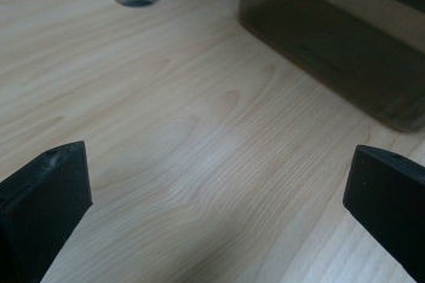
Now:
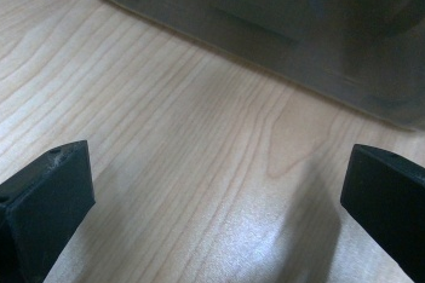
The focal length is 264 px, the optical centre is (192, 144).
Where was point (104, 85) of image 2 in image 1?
out of view
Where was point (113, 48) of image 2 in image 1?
out of view
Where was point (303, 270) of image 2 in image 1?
out of view
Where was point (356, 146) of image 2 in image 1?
on the gripper
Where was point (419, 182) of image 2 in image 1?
on the gripper
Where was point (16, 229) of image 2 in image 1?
on the gripper
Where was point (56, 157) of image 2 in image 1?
on the gripper
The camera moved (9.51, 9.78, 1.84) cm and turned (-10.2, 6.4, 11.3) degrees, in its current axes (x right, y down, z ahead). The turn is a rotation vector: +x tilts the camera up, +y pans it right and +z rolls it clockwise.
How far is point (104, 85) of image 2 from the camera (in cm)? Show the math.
Match in image 1: out of view, so can't triangulate
Depth by eye ≈ 11.7 cm
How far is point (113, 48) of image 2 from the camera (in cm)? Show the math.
Match in image 1: out of view, so can't triangulate
Depth by eye ≈ 12.6 cm
